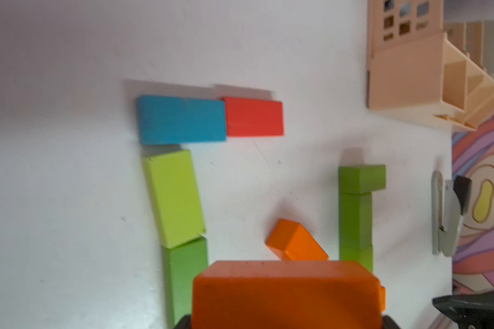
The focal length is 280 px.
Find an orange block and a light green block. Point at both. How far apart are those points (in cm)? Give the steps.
Orange block: at (285, 319), depth ≈ 9.3 cm
Light green block: at (169, 167), depth ≈ 18.9 cm
Offset in the image plane ≈ 9.2 cm
Depth offset = 18.9 − 9.3 = 9.6 cm
Total distance = √(offset in the image plane² + depth offset²) = √(9.2² + 9.6²) = 13.3 cm
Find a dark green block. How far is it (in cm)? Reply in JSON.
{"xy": [362, 179], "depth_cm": 32.0}
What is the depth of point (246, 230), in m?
0.251
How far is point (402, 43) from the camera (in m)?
0.333
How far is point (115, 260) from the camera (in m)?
0.183
